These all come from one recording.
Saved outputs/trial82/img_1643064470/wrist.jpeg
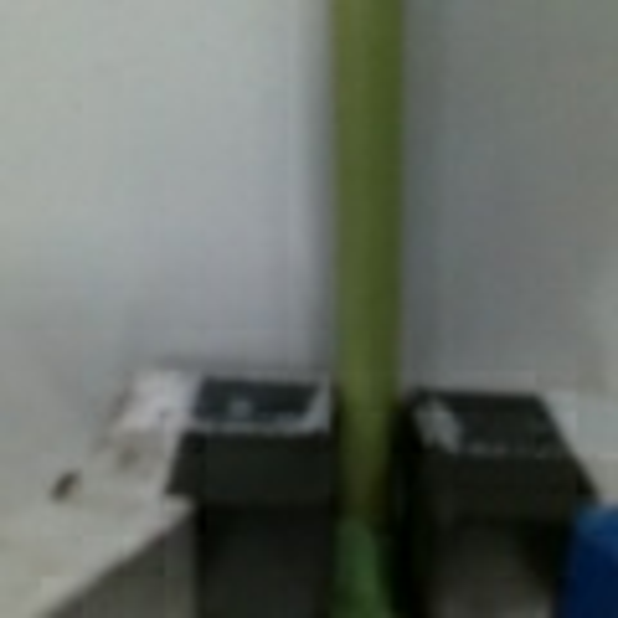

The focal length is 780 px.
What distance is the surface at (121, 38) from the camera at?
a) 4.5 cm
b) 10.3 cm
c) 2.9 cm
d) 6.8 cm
b
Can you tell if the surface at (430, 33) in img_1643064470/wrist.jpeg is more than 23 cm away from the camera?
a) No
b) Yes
a
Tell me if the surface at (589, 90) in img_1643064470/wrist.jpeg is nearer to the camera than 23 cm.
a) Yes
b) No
a
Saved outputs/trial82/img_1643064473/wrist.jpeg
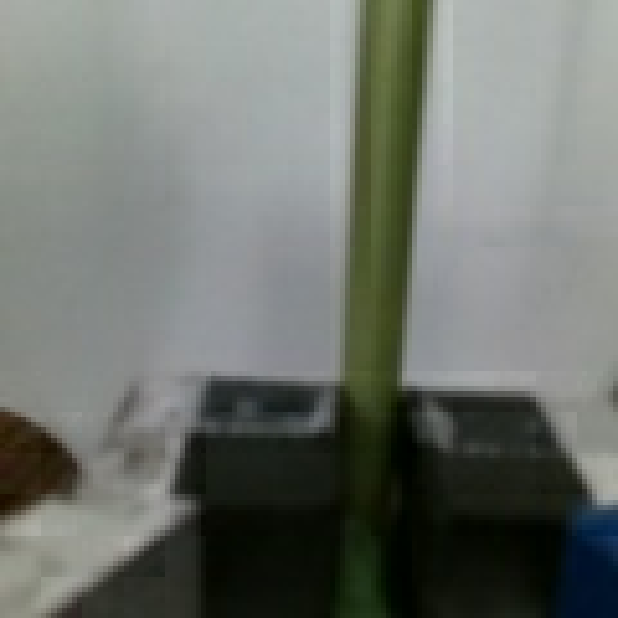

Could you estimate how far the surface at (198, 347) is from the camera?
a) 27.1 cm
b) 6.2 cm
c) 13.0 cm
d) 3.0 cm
a
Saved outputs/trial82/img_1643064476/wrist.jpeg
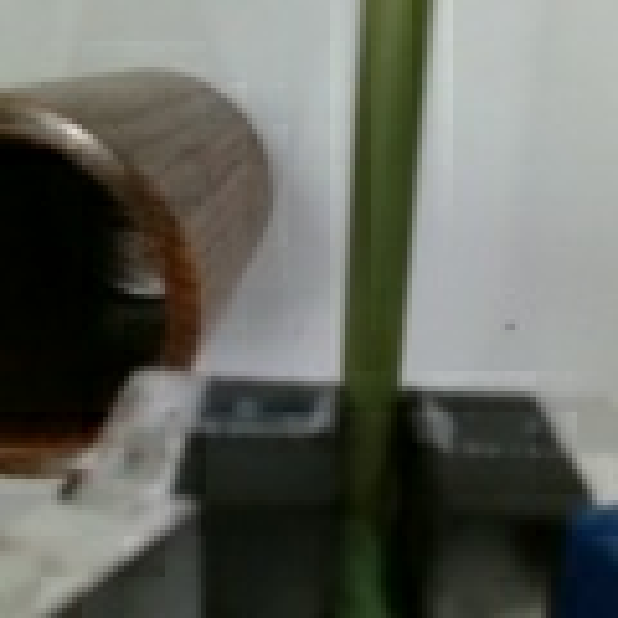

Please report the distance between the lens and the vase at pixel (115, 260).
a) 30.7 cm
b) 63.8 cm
a
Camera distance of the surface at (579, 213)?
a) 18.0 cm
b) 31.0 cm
b
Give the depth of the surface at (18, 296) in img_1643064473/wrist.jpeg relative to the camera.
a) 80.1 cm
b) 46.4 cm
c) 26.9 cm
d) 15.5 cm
c
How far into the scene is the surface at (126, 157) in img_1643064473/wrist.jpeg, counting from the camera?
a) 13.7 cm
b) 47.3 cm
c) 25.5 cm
c
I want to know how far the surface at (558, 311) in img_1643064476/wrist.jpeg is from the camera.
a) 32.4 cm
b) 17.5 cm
a
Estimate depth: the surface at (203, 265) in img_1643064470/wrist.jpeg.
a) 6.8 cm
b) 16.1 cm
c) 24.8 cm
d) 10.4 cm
d
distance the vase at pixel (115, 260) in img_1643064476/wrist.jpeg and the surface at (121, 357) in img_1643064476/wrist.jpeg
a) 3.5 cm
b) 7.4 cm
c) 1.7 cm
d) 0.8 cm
b
